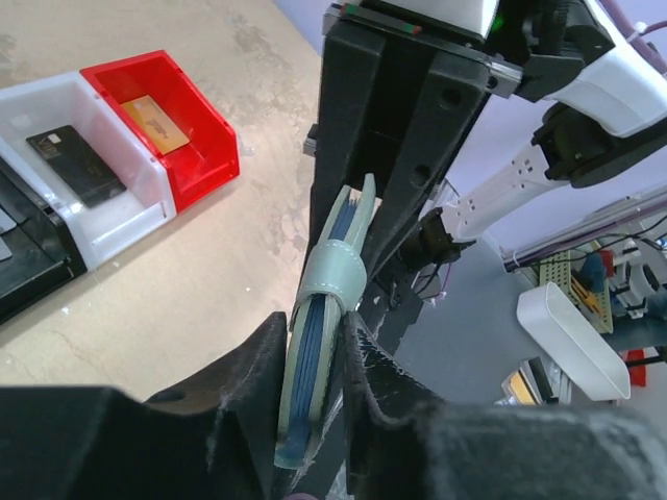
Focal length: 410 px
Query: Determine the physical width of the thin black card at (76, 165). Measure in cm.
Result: About 5.1 cm.
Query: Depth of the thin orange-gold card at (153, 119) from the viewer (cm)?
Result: About 55.9 cm.
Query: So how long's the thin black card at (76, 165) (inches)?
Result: About 4.0 in.
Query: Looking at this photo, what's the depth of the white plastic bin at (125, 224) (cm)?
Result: About 44.6 cm.
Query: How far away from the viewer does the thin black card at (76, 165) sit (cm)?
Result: About 47.4 cm.
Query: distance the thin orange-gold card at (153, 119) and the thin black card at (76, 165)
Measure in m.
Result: About 0.130 m.
